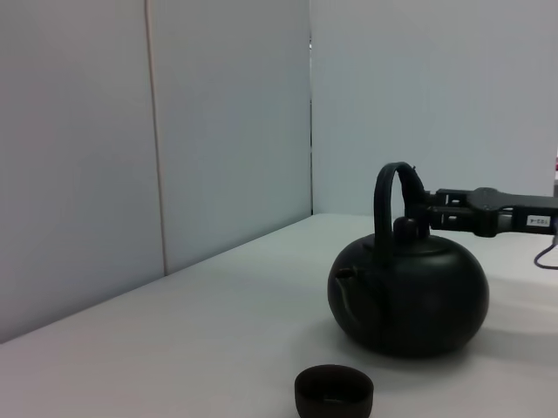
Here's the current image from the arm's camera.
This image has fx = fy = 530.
more remote of pixel (341,58) and pixel (207,216):
Pixel (341,58)
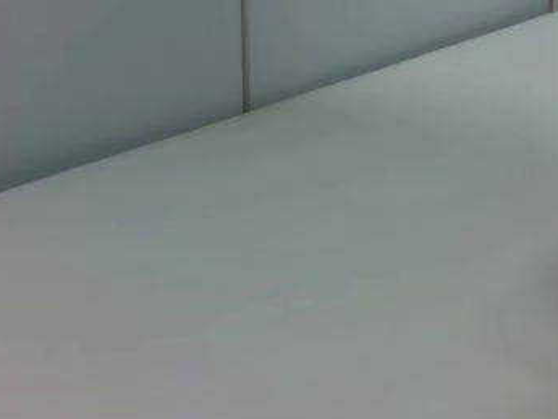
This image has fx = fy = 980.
more remote of pixel (335,151) and pixel (330,237):
Pixel (335,151)
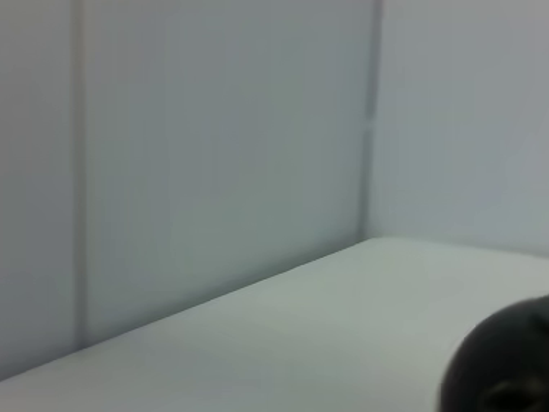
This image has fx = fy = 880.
more remote of pixel (516,324) and pixel (179,347):
Pixel (179,347)
